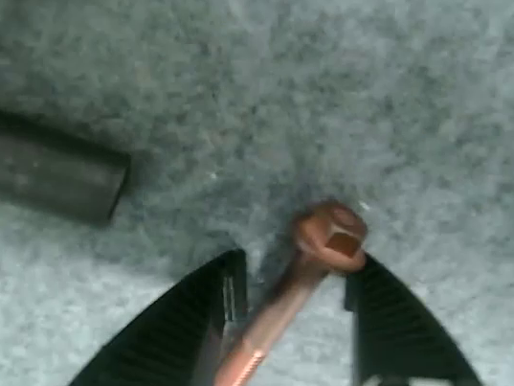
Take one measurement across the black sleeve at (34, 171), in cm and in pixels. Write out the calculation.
True span ≈ 1.6 cm
Edges: (24, 201), (51, 127)
Apparent span = √((51 - 24)² + (201 - 127)²) = 79 px
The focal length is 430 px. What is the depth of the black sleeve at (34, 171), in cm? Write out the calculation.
Depth = focal length × true span / apparent span = 430 × 1.6 / 79 = 8.7 cm
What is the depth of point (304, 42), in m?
0.096
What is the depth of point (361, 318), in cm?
9.6
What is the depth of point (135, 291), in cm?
12.0
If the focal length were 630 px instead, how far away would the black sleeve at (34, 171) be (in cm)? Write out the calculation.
Depth = focal length × true span / apparent span = 630 × 1.6 / 79 = 12.8 cm
